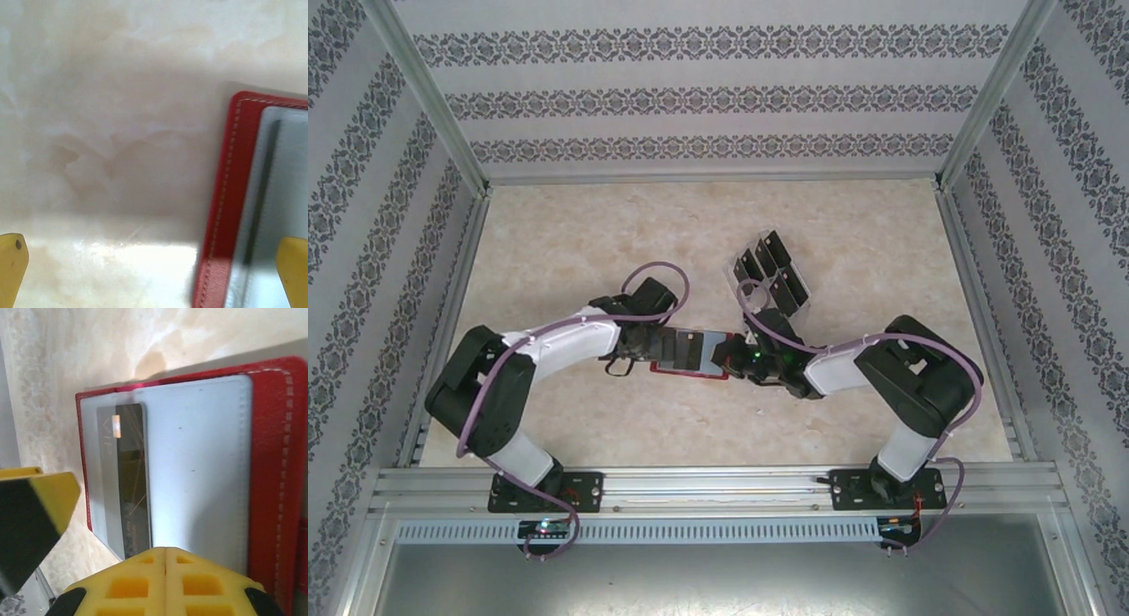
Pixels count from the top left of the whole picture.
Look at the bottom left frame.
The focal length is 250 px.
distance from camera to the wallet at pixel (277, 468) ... 6.7 cm
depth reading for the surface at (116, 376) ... 14.3 cm
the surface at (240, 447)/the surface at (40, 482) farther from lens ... The surface at (40, 482)
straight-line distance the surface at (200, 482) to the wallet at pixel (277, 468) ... 2.8 cm
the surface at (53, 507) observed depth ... 13.7 cm
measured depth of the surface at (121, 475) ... 13.7 cm
